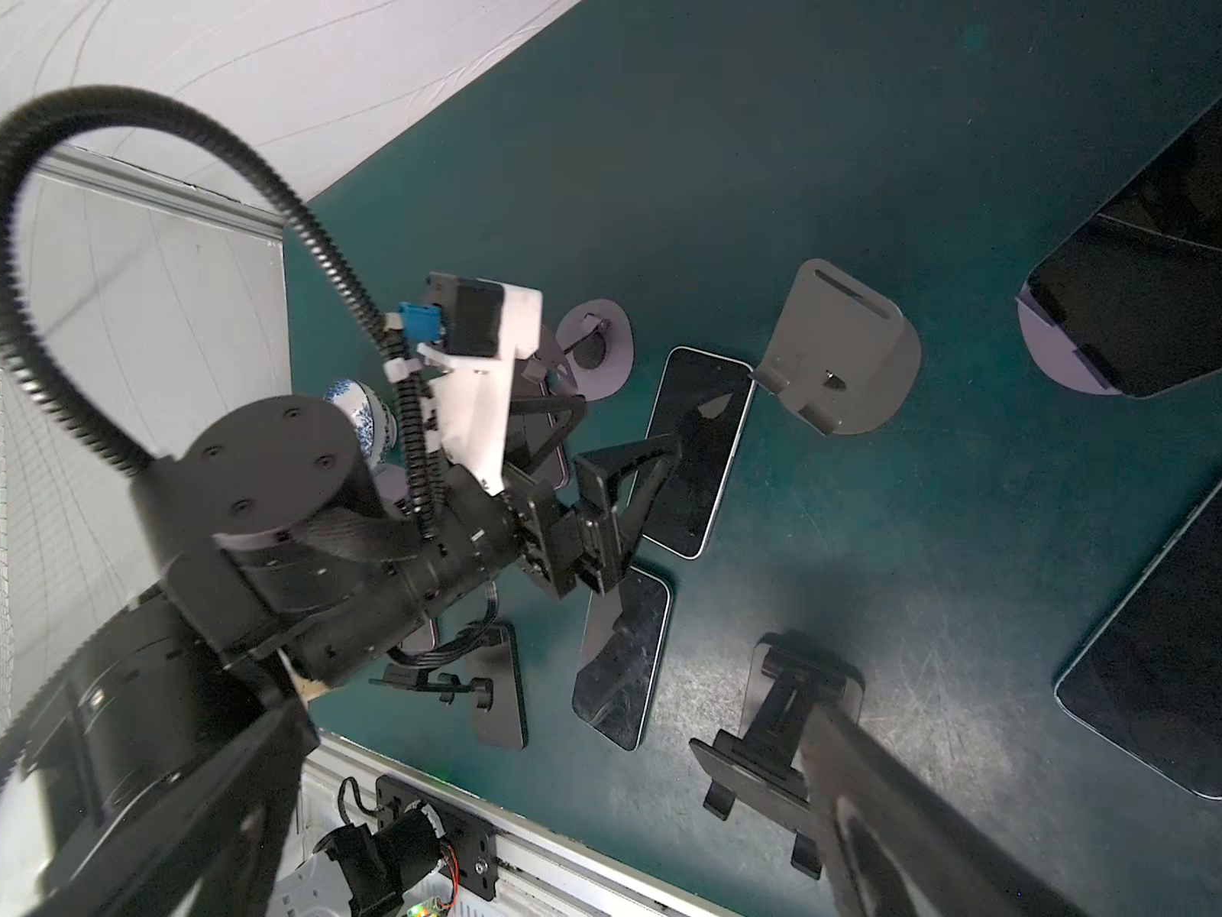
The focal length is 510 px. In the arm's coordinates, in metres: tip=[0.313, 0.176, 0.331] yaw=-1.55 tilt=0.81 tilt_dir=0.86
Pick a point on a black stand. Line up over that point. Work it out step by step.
Black stand: at (799, 676)
Going straight down, the gripper lands at: (845, 544)
Gap right in the picture ~ -0.024 m
Gap up in the picture ~ -0.081 m
Picture right, in the arm's axes = (cos(yaw), sin(yaw)) = (cos(-1.55), sin(-1.55)) = (0.021, -1.000)
Picture up, in the arm's axes = (-sin(yaw), cos(yaw)) = (1.000, 0.021)
Move = gap right * picture right + gap up * picture up = -0.024 * (0.021, -1.000) + (-0.081) * (1.000, 0.021) = (-0.082, 0.022) m
Target = tip + move = (0.313, 0.176) + (-0.082, 0.022) = (0.231, 0.198) m
Length of the move = sqrt((-0.082)**2 + 0.022**2) = 0.085 m
Already lined up (within 0.02 m)? 0.085 >= 0.02, so no
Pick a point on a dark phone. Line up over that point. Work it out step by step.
Dark phone: at (626, 628)
Going straight down, the gripper lands at: (845, 544)
Gap right in the picture ~ -0.164 m
Gap up in the picture ~ -0.081 m
Picture right, in the arm's axes = (cos(yaw), sin(yaw)) = (cos(-1.55), sin(-1.55)) = (0.021, -1.000)
Picture up, in the arm's axes = (-sin(yaw), cos(yaw)) = (1.000, 0.021)
Move = gap right * picture right + gap up * picture up = -0.164 * (0.021, -1.000) + (-0.081) * (1.000, 0.021) = (-0.084, 0.162) m
Target = tip + move = (0.313, 0.176) + (-0.084, 0.162) = (0.229, 0.338) m
Length of the move = sqrt((-0.084)**2 + 0.162**2) = 0.182 m
Already lined up (within 0.02 m)? 0.182 >= 0.02, so no
